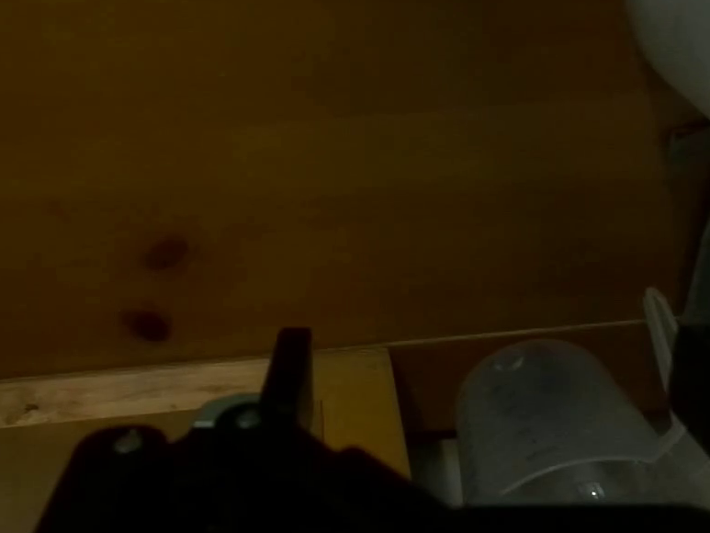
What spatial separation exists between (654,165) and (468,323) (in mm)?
140

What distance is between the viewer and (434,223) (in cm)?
38.2

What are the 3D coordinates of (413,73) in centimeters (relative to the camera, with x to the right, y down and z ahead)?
(3.0, -9.7, 33.8)

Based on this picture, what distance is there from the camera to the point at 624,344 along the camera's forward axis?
16.79 inches

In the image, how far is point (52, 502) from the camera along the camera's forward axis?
0.096 metres

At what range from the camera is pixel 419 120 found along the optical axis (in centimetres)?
35.1

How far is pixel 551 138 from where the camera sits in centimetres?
35.8

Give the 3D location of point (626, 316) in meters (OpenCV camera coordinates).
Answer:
(0.171, 0.032, 0.421)

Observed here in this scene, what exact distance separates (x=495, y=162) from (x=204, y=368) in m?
0.211

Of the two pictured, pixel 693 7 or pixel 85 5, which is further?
pixel 85 5

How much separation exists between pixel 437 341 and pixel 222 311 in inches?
5.25

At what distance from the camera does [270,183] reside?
36.5 cm

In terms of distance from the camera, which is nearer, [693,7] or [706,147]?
[693,7]

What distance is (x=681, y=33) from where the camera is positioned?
0.909 ft

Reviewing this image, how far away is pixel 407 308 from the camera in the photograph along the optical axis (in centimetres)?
41.1

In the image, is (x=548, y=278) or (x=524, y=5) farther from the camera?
(x=548, y=278)

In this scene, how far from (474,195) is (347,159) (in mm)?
74
